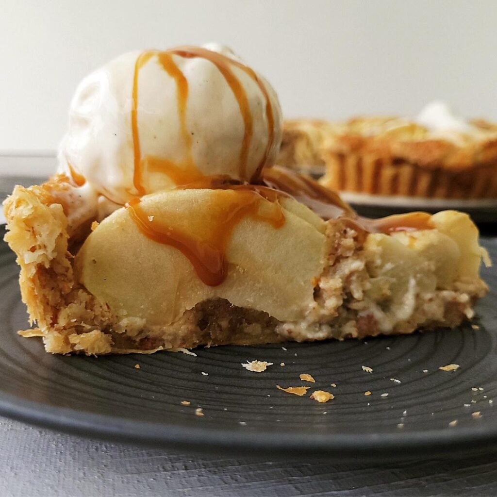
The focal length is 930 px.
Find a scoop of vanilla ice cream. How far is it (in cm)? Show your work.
Location: (170, 121)
Edge pixels: (63, 139), (279, 105)
Apparent size = √((279 − 63)² + (139 − 105)²) = 219 px
Physical size ≈ 5.6 cm
Depth = focal length × physical size ÷ apparent size = 930 × 5.6 ÷ 219 = 23.8 cm
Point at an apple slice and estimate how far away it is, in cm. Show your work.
Location: (176, 278)
Edge pixels: (74, 265), (325, 256)
Apparent size = √((325 − 74)² + (265 − 256)²) = 251 px
Physical size ≈ 6.4 cm
Depth = focal length × physical size ÷ apparent size = 930 × 6.4 ÷ 251 = 23.7 cm
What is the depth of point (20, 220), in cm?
21.9
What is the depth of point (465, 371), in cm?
22.0
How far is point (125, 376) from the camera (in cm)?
21.0
